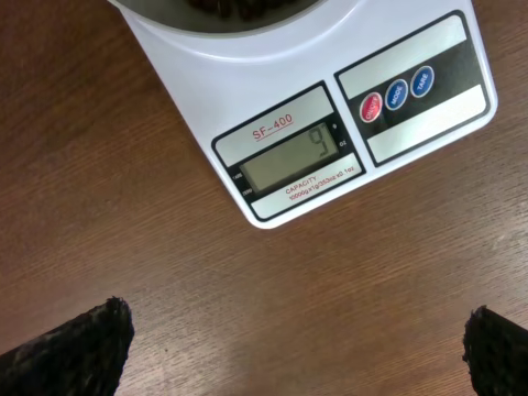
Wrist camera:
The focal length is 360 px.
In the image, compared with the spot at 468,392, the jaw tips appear higher.
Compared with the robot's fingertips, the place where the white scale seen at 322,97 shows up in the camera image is higher.
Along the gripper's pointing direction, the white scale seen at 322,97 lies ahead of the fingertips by 12 centimetres.
